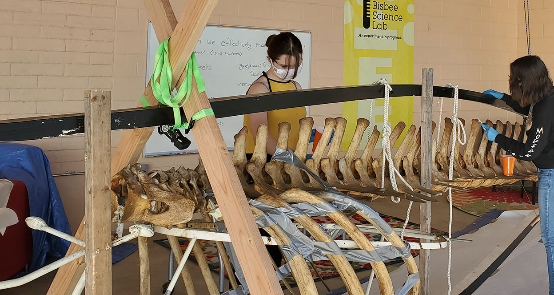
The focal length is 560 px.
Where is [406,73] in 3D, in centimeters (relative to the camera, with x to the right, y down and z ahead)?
(152, -87, 641)

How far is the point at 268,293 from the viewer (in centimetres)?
140

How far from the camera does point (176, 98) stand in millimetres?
1465

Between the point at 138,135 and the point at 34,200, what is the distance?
8.84 ft

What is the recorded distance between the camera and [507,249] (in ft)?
10.3

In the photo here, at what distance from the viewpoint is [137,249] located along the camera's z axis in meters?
4.55

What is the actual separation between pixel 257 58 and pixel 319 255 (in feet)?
12.2

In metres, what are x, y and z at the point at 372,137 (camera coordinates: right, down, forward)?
(0.38, -0.04, 2.21)

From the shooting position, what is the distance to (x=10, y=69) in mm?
4367

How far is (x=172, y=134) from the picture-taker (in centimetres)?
157

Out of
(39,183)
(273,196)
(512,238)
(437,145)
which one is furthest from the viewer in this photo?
(39,183)

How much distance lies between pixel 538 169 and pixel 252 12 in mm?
3196

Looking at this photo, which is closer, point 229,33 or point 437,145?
point 437,145

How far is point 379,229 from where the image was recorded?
1.91 m

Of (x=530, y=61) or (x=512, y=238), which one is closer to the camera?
(x=530, y=61)

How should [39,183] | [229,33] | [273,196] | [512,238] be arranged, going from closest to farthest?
[273,196], [512,238], [39,183], [229,33]

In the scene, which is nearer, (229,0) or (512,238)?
(512,238)

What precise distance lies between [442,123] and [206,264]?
482 cm

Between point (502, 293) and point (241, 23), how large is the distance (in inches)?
128

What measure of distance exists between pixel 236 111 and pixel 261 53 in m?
3.80

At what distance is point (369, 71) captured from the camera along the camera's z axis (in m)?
6.14

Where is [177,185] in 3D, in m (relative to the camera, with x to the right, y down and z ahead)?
(-0.31, 0.12, 1.79)

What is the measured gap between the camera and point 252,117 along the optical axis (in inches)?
106
